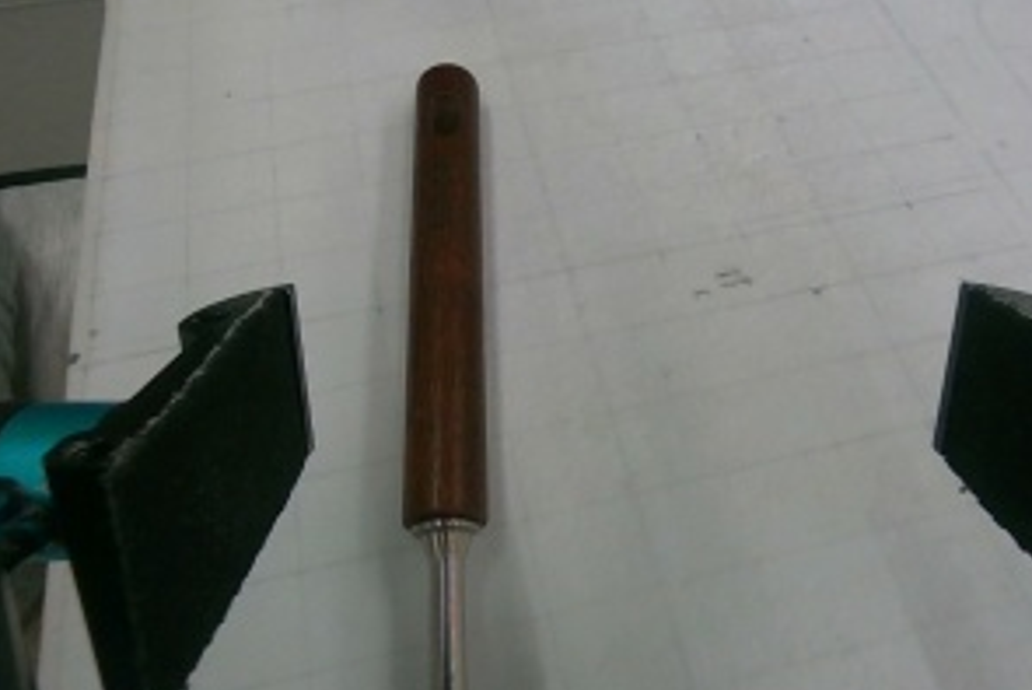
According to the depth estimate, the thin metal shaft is fifteen centimetres from the camera.
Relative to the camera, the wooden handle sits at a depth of seventeen centimetres.
